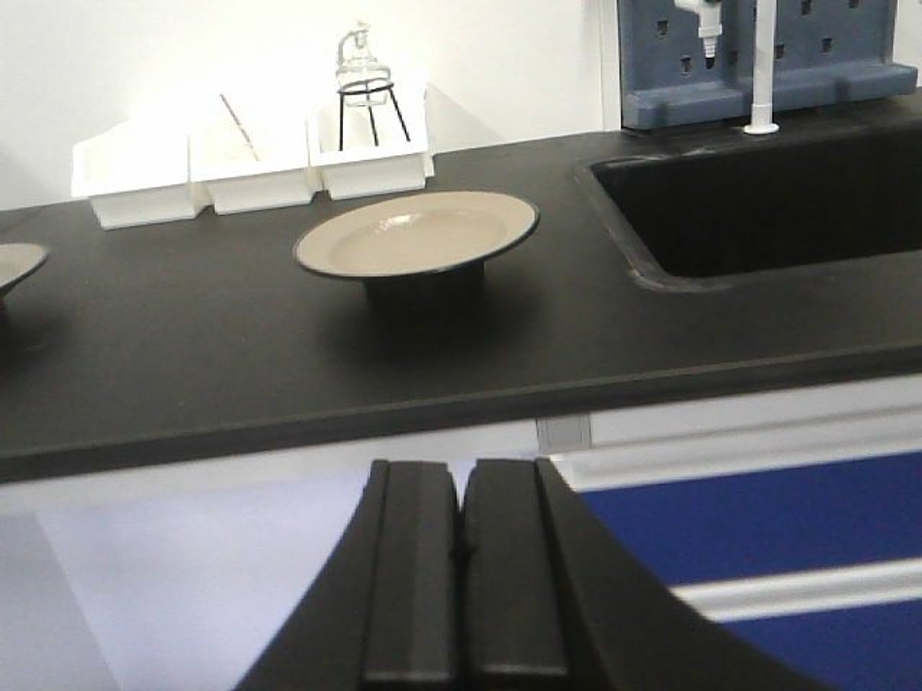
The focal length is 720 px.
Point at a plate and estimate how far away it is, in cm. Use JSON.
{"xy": [434, 231], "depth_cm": 68.7}
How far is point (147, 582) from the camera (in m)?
1.033
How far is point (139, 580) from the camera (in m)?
1.032
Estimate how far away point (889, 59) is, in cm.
107.0
